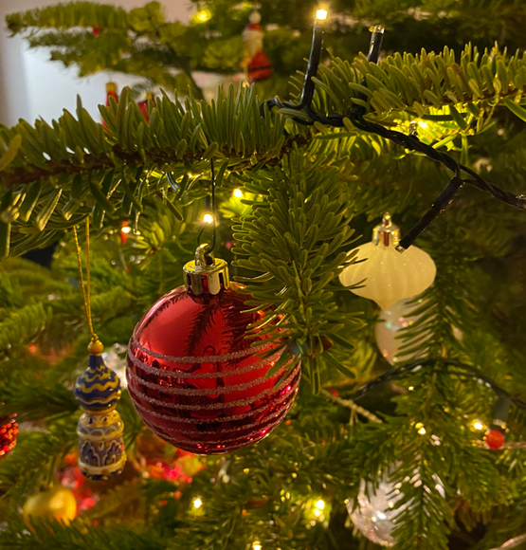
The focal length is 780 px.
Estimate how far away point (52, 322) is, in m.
0.459
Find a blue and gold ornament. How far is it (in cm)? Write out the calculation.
Position in the image: (99, 419)
Opposite edges: (96, 339), (102, 479)
Span in the image = sqrt((102 - 96)^2 + (479 - 339)^2) = 140 px
True span ≈ 7.0 cm
Depth = focal length * true span / span in the image = 780 * 7.0 / 140 = 39.0 cm
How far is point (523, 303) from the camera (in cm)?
43.7
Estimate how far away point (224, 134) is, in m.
0.277
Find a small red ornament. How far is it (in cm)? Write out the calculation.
Position in the image: (206, 366)
Opposite edges: (185, 265), (230, 449)
Span in the image = sqrt((230 - 185)^2 + (449 - 265)^2) = 189 px
True span ≈ 7.1 cm
Depth = focal length * true span / span in the image = 780 * 7.1 / 189 = 29.3 cm
